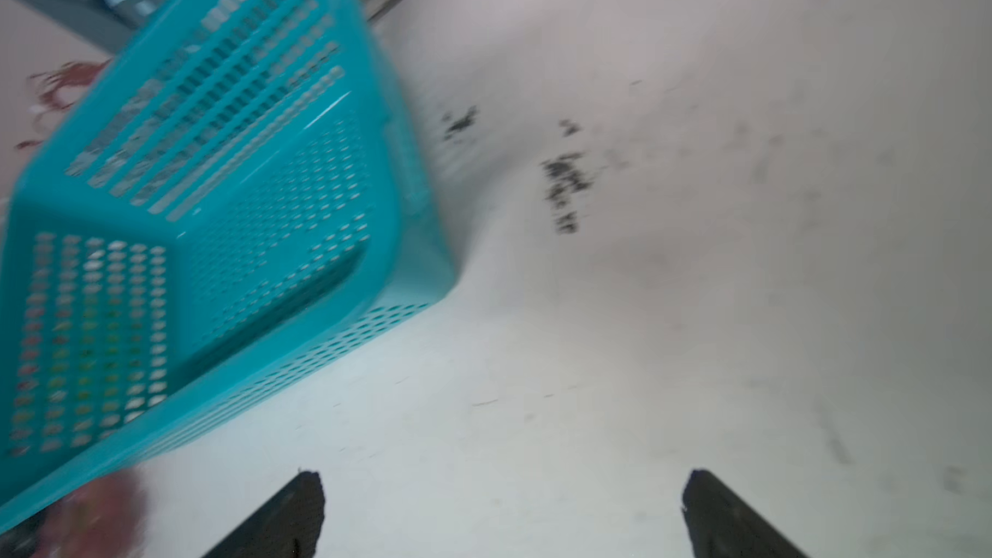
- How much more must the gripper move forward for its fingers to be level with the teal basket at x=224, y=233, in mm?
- approximately 260 millimeters
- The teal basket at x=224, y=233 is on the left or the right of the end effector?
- left
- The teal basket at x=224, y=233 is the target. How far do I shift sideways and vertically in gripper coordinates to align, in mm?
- 263 millimeters to the left / 28 millimeters down
